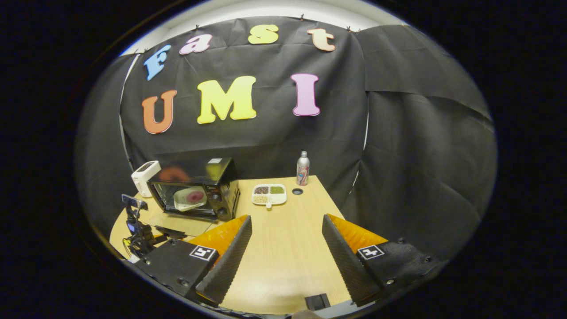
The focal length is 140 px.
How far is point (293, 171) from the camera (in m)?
0.890
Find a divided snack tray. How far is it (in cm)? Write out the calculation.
Position in the image: (264, 197)
Edge pixels: (251, 196), (286, 196)
Apparent size = 286 − 251 = 35 px
Real size ≈ 15.7 cm
Depth = focal length × real size ÷ apparent size = 140 × 15.7 ÷ 35 = 62.8 cm
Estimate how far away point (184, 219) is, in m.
0.432
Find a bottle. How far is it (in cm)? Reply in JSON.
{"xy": [304, 163], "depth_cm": 67.3}
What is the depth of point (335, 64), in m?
0.649
